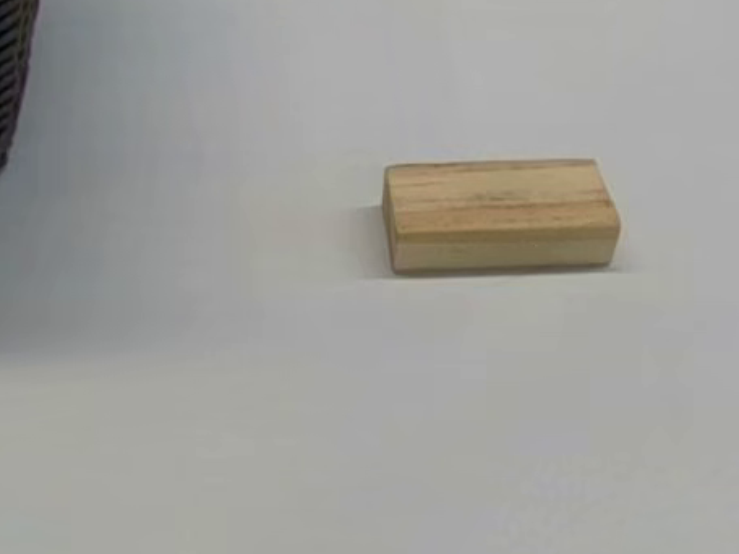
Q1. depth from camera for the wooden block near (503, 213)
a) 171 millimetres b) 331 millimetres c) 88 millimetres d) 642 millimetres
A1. b

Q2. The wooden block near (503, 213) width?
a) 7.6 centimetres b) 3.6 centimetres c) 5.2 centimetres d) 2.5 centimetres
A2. b

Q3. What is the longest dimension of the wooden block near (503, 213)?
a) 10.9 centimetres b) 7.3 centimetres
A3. b

